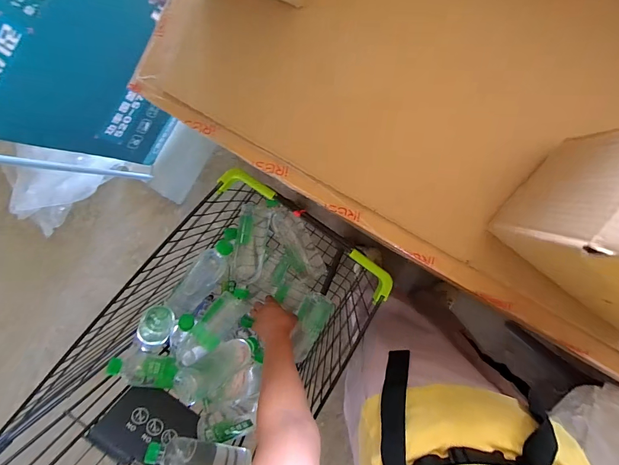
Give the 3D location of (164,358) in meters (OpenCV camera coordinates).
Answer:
(-0.345, 0.298, 0.801)

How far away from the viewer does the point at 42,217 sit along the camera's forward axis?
1.231 m

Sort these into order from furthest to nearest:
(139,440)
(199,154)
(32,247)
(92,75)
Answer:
(32,247), (199,154), (92,75), (139,440)

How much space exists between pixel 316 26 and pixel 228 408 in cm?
78.4

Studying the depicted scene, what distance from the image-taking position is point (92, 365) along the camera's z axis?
0.674 metres

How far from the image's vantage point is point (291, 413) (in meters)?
0.420

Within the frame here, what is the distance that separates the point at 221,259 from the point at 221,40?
0.417 m

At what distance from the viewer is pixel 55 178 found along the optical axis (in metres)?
1.188

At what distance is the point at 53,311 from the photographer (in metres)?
1.318

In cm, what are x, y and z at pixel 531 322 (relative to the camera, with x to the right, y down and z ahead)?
(28.0, 11.4, 43.4)

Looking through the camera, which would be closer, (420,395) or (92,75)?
(420,395)

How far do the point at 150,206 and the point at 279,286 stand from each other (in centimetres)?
77.1

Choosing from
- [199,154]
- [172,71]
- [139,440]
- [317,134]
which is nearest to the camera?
[172,71]

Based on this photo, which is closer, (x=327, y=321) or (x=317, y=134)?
(x=317, y=134)

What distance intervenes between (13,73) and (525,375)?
5.190 feet

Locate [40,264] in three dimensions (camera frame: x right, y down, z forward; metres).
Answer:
(-1.076, 0.128, 1.335)

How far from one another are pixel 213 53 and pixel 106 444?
0.709 meters

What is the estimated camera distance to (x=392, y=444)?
39.2 cm

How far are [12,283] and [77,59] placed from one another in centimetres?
114.7

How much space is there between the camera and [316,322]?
759 mm

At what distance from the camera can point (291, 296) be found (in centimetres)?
78.3

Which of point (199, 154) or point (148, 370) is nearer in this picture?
point (148, 370)

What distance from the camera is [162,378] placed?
2.514 ft
